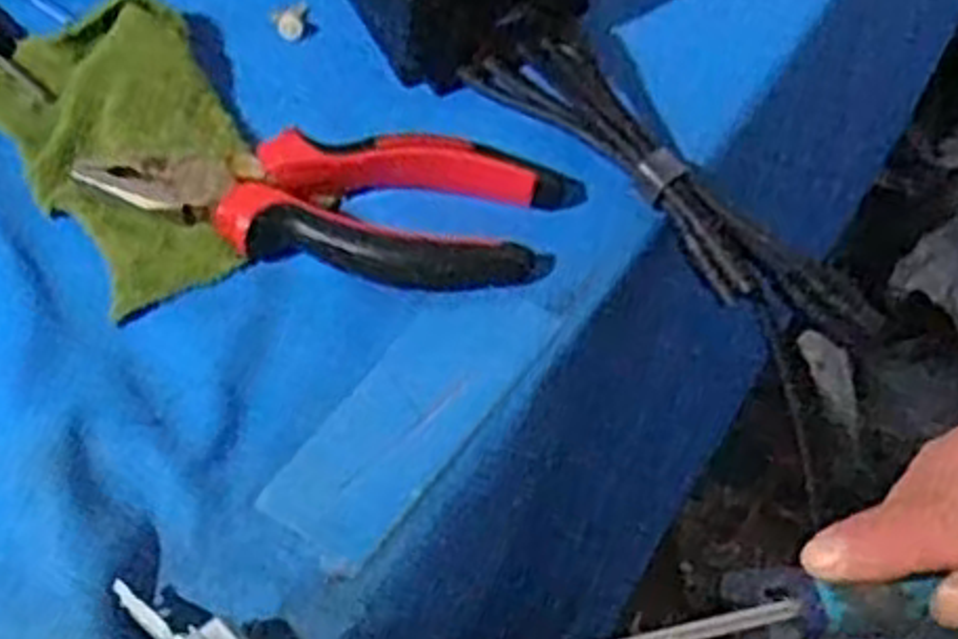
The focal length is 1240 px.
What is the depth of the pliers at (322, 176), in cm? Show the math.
Edges: (73, 179), (549, 260)
Real size across the line of sight ~ 16.6 cm
Apparent size = sqrt((549 - 73)**2 + (260 - 179)**2) = 483 px
Depth = focal length * real size / apparent size = 1240 * 16.6 / 483 = 42.6 cm
